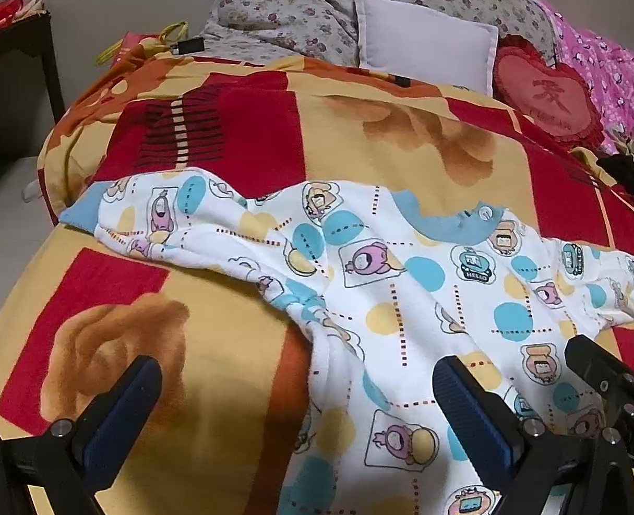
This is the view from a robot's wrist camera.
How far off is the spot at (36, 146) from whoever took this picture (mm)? 1204 mm from the camera.
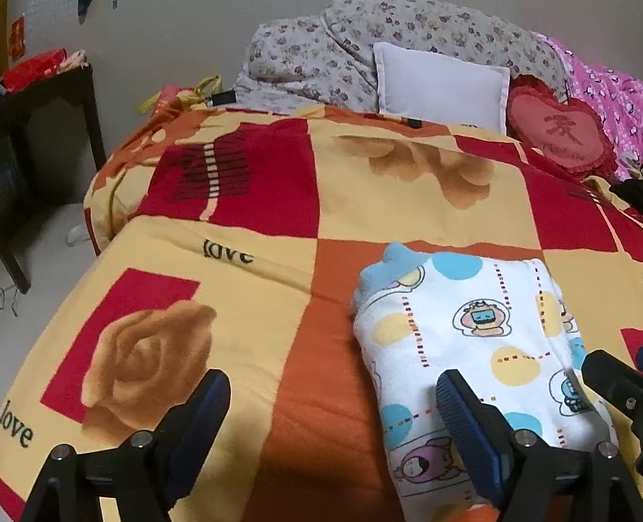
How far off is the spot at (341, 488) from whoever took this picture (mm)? 137 mm from the camera.
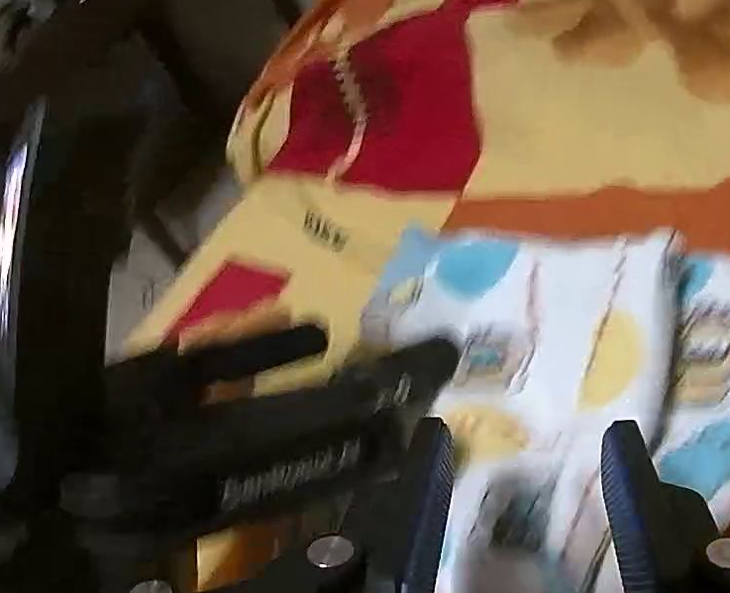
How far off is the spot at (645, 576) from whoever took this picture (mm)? 74 mm from the camera.
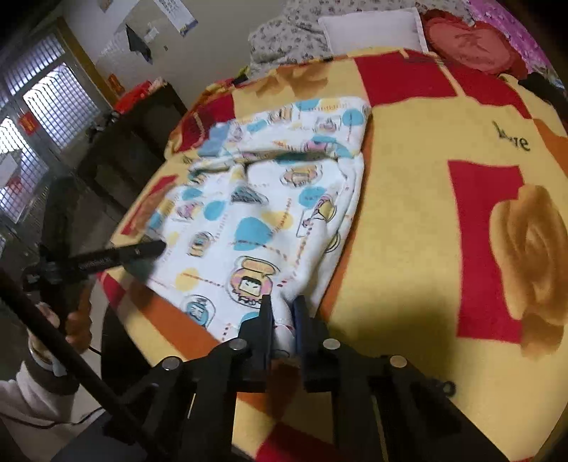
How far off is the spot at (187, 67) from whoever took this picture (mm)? 1142 mm from the camera.
